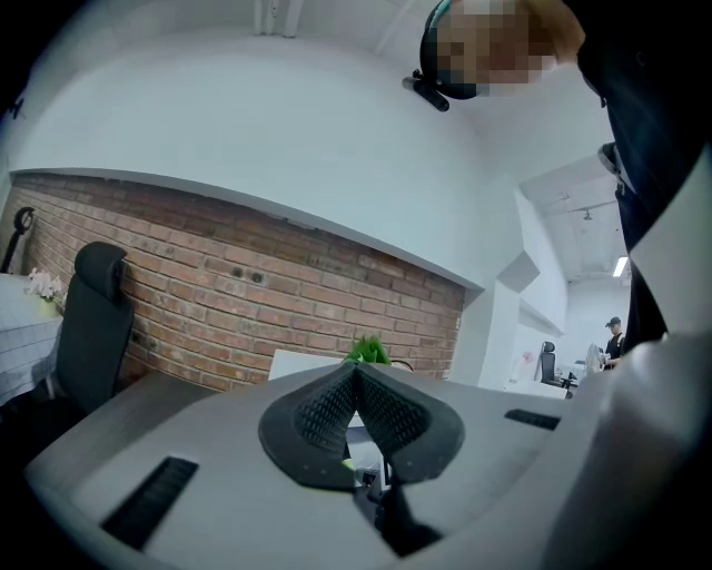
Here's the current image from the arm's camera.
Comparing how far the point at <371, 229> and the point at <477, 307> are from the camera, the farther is the point at <477, 307>.
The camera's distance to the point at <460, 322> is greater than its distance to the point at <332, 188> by 38.2 cm.
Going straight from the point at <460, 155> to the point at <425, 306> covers 101.0 cm.
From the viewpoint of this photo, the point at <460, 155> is 83.3 cm away.
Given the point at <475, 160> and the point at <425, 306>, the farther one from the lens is the point at <475, 160>.
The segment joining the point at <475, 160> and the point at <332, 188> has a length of 120.5 cm.
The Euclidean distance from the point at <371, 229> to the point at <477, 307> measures 74.9 cm.
